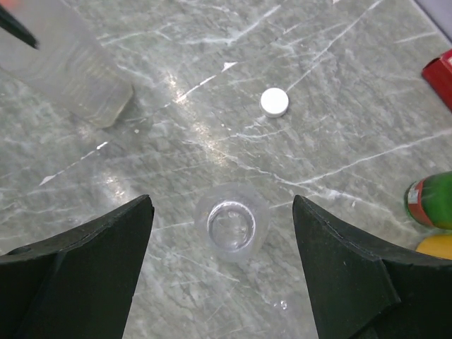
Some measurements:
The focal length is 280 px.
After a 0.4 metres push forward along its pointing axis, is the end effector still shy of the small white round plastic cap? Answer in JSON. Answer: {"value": false}
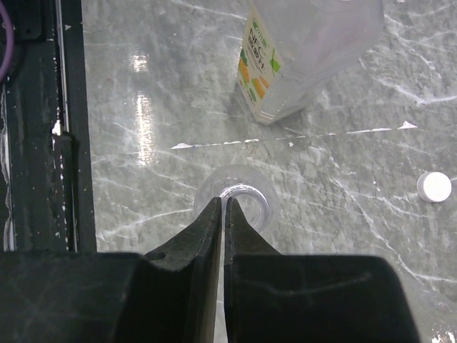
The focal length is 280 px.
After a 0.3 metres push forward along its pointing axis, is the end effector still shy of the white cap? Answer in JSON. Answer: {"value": false}
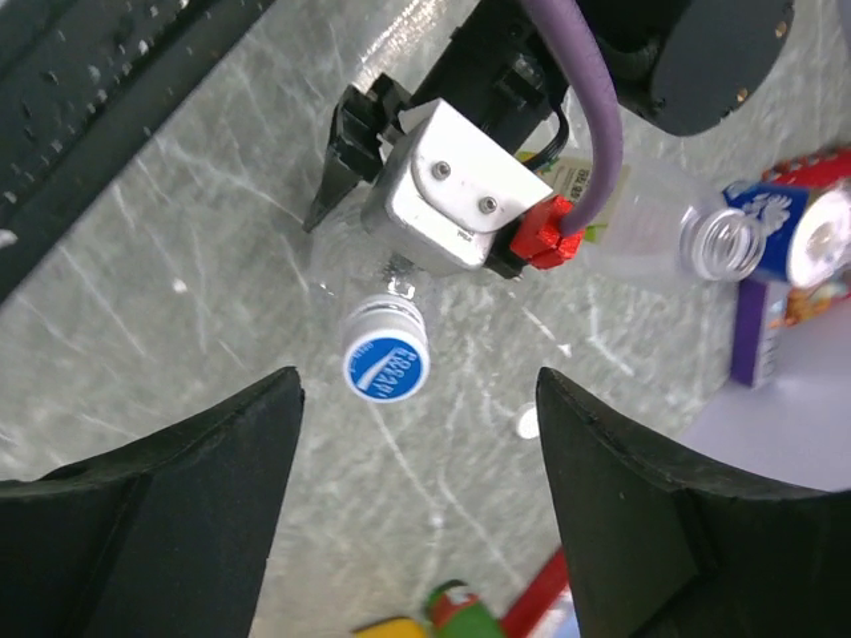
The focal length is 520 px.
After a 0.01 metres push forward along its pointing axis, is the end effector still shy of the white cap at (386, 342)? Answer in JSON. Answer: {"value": true}
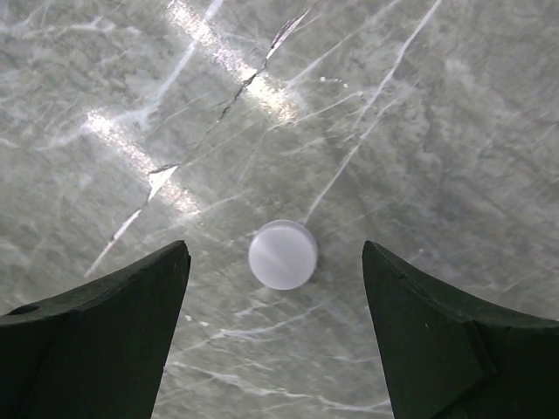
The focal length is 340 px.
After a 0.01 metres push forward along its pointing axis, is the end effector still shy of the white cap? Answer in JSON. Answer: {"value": true}
